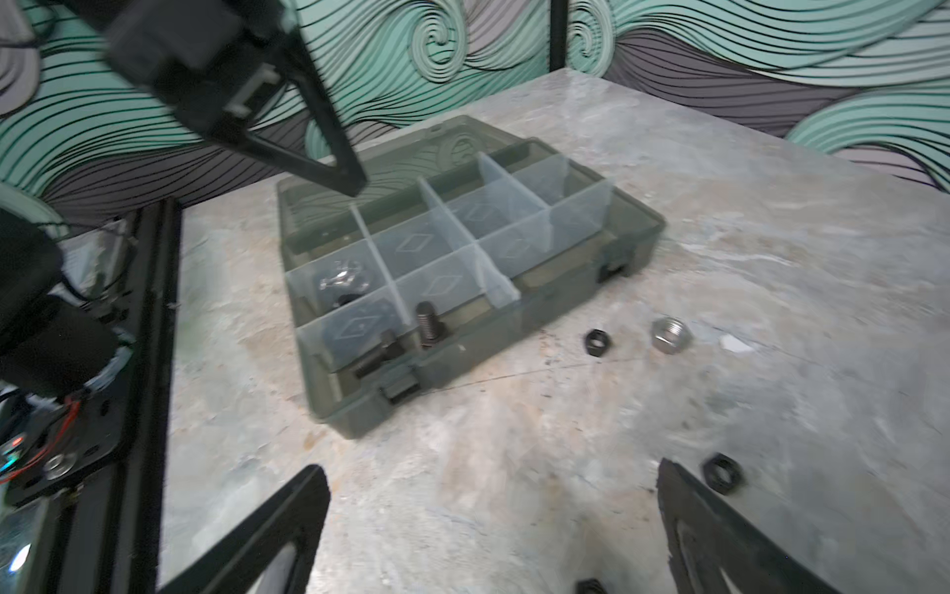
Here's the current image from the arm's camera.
How far is the grey-green organizer box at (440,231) displaced sideways from the gripper fingers? Roughly is fine.
Answer: left by 4 cm
remaining end effector advance to the grey-green organizer box? Roughly is fine.
Answer: approx. 25 cm
Quick one: fingertip distance to the silver nut at (671,335)? Roughly is fine.
Answer: approx. 21 cm
